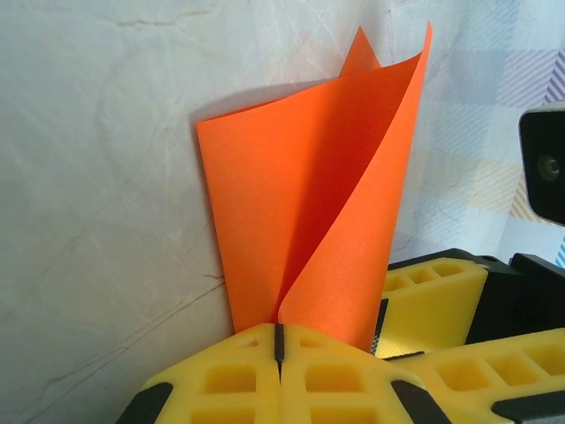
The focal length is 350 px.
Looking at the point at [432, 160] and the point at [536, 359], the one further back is the point at [432, 160].
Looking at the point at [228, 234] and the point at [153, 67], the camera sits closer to the point at [153, 67].
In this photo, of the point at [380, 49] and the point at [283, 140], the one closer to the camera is the point at [283, 140].
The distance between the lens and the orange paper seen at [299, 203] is 8.7 cm.
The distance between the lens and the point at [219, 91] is 6.5 cm.
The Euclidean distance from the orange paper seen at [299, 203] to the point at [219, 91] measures 3.4 cm.
